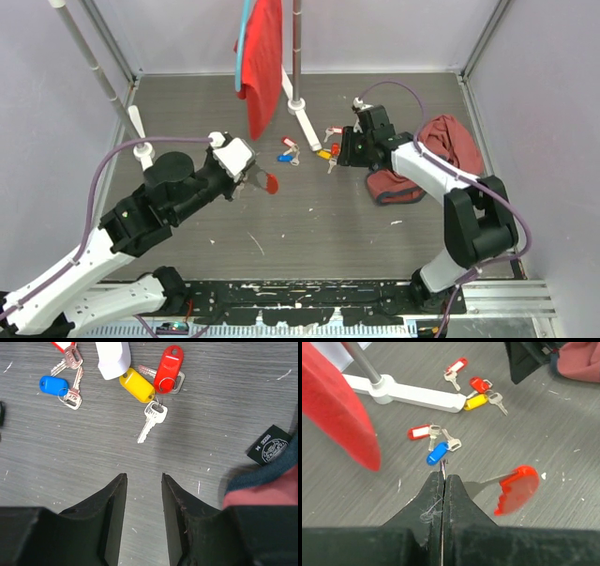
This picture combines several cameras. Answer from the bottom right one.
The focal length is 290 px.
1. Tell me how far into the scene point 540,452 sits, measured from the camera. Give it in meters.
I'd estimate 0.463 m.
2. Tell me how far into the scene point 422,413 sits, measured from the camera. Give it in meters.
I'd estimate 0.558 m.
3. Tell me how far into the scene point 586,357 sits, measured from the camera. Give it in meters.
I'd estimate 0.494 m.
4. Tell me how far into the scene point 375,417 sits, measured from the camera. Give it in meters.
I'd estimate 0.587 m.
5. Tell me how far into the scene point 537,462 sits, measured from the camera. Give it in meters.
I'd estimate 0.457 m.
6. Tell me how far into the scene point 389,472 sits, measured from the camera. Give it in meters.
I'd estimate 0.524 m.
